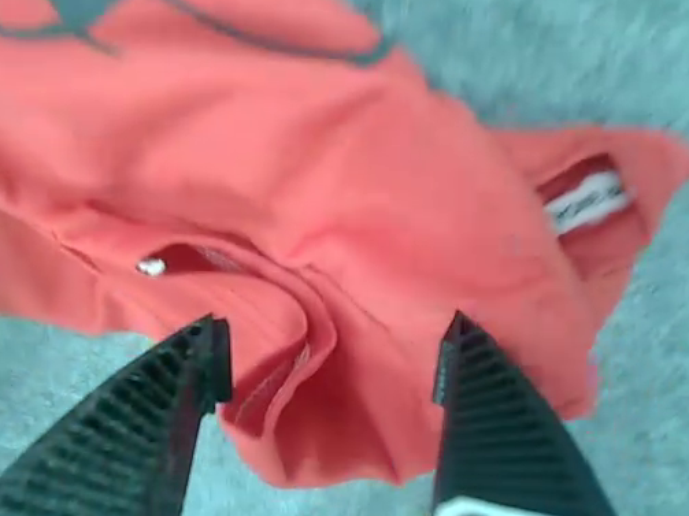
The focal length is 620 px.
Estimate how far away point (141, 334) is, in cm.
22.4
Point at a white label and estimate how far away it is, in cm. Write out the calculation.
Pixel: (600, 195)
Opposite edges: (578, 185), (597, 222)
Size in the image = sqrt((597 - 578)^2 + (222 - 185)^2) = 42 px
Actual size: about 1.2 cm
Depth = focal length * actual size / size in the image = 620 * 1.2 / 42 = 17.7 cm
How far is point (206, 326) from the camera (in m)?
0.129
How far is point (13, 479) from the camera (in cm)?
8.7
